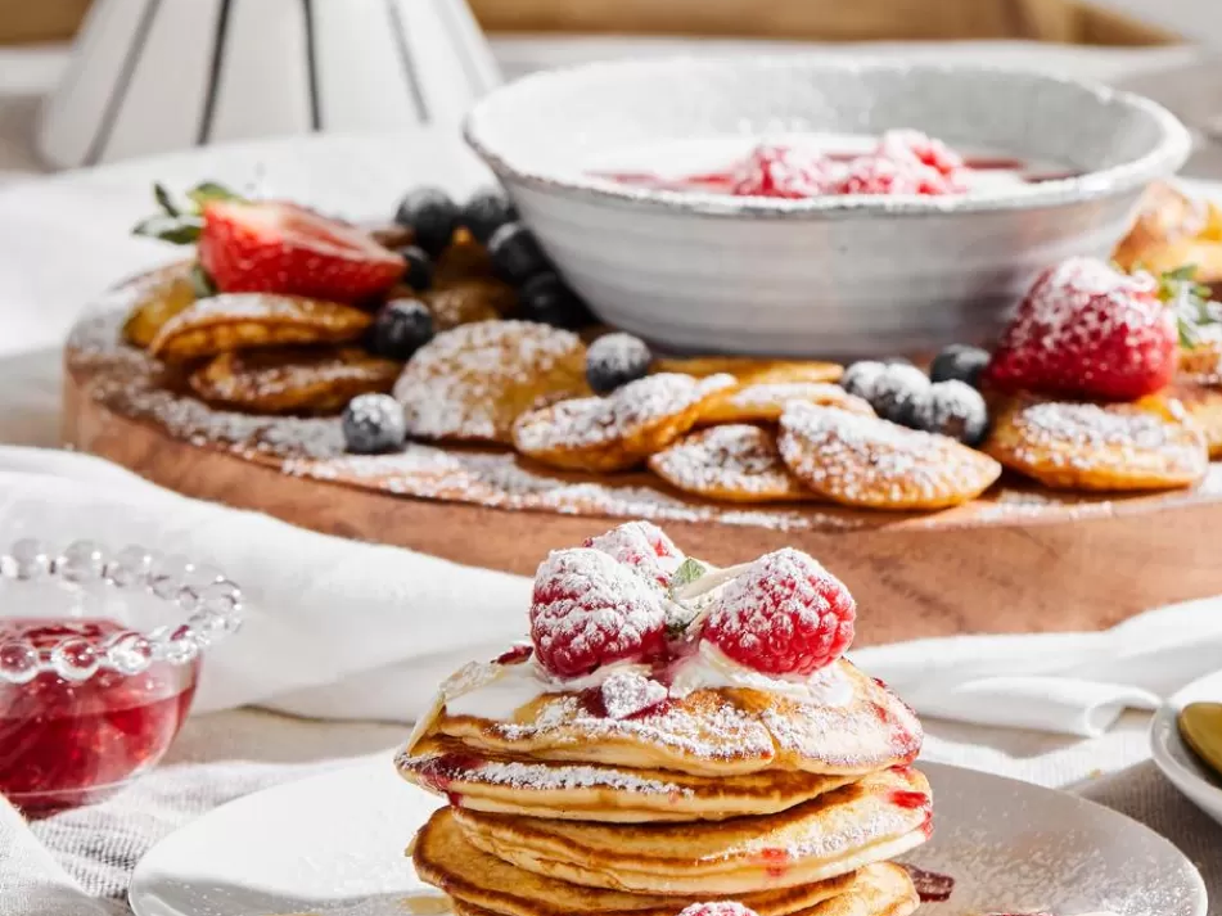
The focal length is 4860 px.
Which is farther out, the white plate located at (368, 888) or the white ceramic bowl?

Farther: the white ceramic bowl

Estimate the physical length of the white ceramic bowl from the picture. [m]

I'd say 0.176 metres.

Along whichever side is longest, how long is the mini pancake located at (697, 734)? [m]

0.100 metres.

